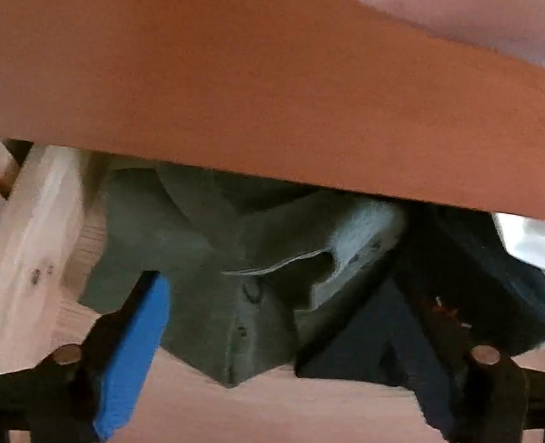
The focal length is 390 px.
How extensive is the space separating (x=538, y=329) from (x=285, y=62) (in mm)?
157

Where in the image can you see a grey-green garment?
(248,281)

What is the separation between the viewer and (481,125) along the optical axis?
0.256 feet

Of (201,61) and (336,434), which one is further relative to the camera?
(336,434)

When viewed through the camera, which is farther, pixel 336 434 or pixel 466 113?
pixel 336 434

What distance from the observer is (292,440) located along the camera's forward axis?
0.176 meters

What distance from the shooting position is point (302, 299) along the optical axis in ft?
0.600

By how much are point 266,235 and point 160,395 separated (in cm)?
10.7

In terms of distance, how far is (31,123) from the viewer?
0.352ft

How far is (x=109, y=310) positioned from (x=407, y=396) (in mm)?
164

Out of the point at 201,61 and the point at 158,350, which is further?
the point at 158,350

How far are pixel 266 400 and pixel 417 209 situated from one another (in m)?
0.118

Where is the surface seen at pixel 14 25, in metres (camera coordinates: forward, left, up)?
(0.069, 0.062, 0.045)

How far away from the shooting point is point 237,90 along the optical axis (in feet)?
0.270

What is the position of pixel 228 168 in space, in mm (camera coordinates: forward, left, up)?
(114, 13, 16)

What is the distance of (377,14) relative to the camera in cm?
5.8

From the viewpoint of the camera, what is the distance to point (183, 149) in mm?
108

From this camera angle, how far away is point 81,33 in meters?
0.070
